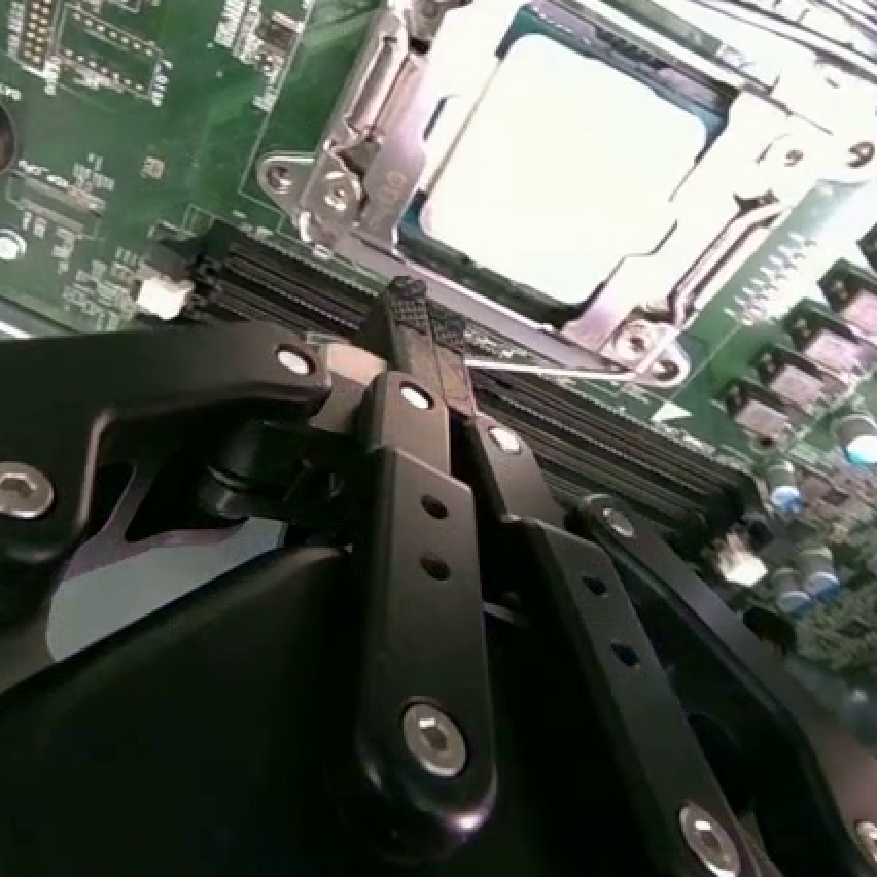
the cpu at pixel column 573, row 161 measured width	4.2 cm
board position in the image	column 103, row 73
